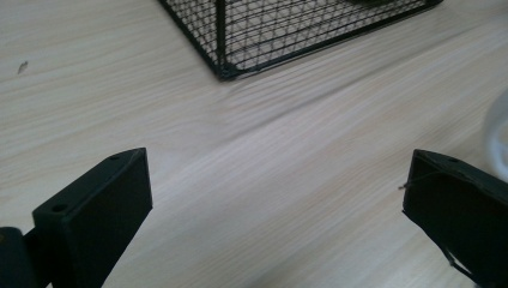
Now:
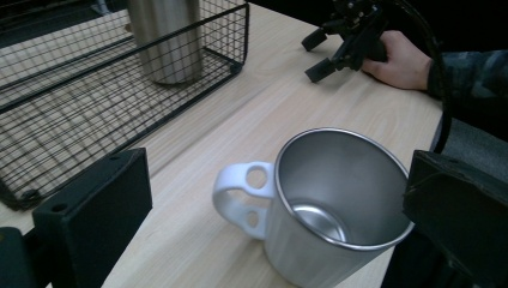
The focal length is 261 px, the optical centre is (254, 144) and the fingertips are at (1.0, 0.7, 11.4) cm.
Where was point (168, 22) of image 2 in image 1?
out of view
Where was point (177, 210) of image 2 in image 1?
[380, 127]
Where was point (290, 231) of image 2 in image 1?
out of view
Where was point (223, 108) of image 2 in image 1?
[420, 38]
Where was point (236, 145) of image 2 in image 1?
[439, 82]
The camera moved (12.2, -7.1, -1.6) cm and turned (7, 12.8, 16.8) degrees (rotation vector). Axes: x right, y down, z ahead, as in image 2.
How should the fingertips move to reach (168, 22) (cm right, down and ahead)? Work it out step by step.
Match in image 1: out of view, so can't triangulate
Depth ≈ 29.7 cm
Right of the camera = (x - centre x) · depth / focal length = (168 - 254) · 29.7 / 261 = -9.8 cm
Down from the camera = (y - centre y) · depth / focal length = (22 - 144) · 29.7 / 261 = -13.9 cm
Offset = (right, down, depth) - fingertips = (-9.8, -13.9, 29.7) - (1.0, 0.7, 11.4) = (-10.8, -14.6, 18.3) cm
Would closing now pinch that exact spot? no
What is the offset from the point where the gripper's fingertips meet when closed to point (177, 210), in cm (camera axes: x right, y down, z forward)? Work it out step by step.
Match in image 1: (380, 127)
Lens distortion: small
Without the rotation = (380, 127) rotated by (-7, -12.8, -16.8) degrees = (309, 134)
Shift in x = 309 - 177 = 132 px
Pixels from centre = 309 - 254 = 55 px
Depth = (focal length · move right - pixels from centre · move ahead) / shift = (261 · 12.2 - 55 · (-1.6)) / 132 = (3184.2 - (-88)) / 132 = 3272.2 / 132 = 24.8 cm
Right of the camera = (x - centre x) · depth / focal length = (177 - 254) · 24.8 / 261 = -7.3 cm
Down from the camera = (y - centre y) · depth / focal length = (210 - 144) · 24.8 / 261 = 6.3 cm
Offset = (right, down, depth) - fingertips = (-7.3, 6.3, 24.8) - (1.0, 0.7, 11.4) = (-8.3, 5.6, 13.4) cm
Would closing now pinch that exact spot? no
